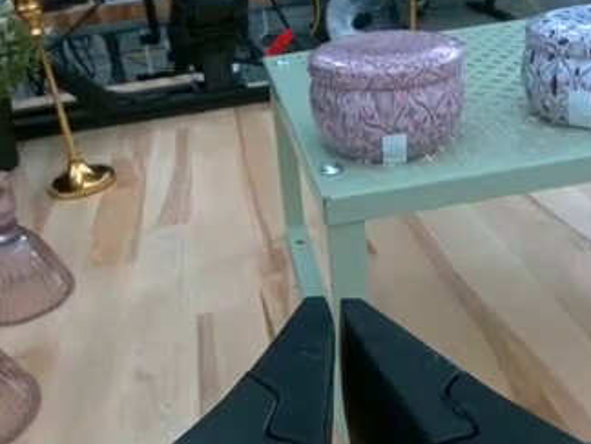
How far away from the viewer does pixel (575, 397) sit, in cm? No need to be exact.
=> 30 centimetres.
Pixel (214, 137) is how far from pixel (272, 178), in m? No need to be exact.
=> 0.13 metres.
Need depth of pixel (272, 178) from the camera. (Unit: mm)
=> 547 millimetres.
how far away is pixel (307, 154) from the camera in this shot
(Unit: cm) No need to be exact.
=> 25 centimetres.
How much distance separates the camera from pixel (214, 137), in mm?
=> 646 millimetres.
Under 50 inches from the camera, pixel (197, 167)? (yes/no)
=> Yes.
